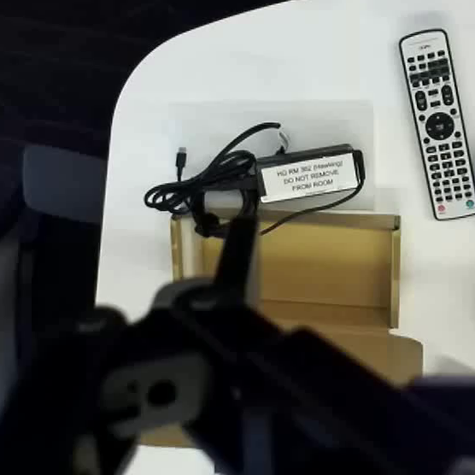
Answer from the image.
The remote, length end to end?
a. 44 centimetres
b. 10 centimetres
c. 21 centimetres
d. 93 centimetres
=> c.
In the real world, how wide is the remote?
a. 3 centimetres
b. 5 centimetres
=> b.
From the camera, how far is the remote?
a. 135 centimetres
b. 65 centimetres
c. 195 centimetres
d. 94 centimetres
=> b.
